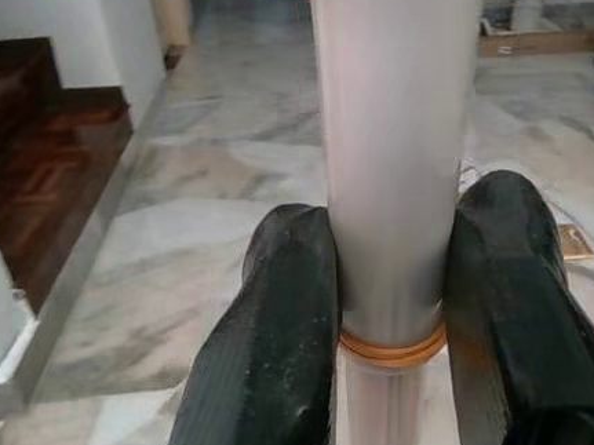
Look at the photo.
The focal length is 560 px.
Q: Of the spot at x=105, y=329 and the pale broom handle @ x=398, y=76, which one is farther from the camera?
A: The spot at x=105, y=329.
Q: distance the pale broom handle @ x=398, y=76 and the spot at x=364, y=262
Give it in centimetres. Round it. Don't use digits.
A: Three centimetres.
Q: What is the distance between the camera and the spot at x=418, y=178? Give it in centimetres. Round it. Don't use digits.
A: Eight centimetres.
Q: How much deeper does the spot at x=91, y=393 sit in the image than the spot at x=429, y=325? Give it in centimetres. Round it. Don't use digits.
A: One hundred two centimetres.
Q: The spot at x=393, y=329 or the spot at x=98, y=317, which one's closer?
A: The spot at x=393, y=329.
